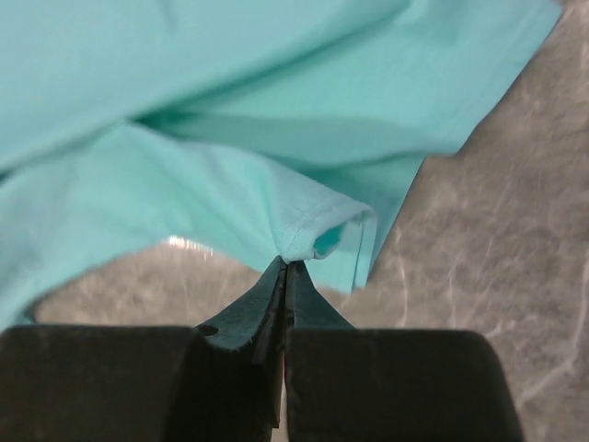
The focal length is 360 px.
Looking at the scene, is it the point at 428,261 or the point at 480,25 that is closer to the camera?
the point at 480,25

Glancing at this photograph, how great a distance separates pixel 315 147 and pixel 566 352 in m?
0.234

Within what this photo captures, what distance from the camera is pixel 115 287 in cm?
30.1

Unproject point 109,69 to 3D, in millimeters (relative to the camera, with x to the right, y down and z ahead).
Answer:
(-140, -110, 262)

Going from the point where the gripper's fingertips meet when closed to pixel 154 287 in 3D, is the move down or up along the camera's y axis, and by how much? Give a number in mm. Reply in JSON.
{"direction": "down", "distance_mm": 38}

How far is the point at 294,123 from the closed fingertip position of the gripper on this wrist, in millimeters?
133

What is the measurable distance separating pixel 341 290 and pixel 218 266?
9.8 centimetres

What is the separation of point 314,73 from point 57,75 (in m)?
0.193

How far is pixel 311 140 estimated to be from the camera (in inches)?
9.86

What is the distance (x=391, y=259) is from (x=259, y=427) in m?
0.206

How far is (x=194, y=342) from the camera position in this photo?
3.5 cm

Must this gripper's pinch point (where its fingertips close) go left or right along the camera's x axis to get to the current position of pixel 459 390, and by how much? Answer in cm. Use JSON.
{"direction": "right", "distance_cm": 1.9}

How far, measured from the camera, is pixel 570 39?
0.730ft

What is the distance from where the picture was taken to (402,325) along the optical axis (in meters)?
0.273

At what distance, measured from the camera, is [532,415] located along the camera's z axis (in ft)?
0.895

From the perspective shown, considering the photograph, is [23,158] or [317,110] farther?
[23,158]

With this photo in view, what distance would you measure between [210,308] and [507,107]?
0.261 m

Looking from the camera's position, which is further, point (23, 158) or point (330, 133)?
point (23, 158)

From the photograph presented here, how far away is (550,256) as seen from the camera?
0.816 ft

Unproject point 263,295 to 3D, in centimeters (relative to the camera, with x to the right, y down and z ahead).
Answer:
(-1.0, 2.1, 10.0)

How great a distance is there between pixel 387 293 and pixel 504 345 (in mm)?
94

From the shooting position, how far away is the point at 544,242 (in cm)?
24.8

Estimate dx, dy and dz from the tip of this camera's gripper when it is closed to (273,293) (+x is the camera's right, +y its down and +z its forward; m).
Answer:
(-0.002, 0.002, -0.048)

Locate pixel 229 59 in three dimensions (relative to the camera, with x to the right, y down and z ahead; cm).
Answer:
(-4.7, -10.4, 23.4)

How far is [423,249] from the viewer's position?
260 millimetres
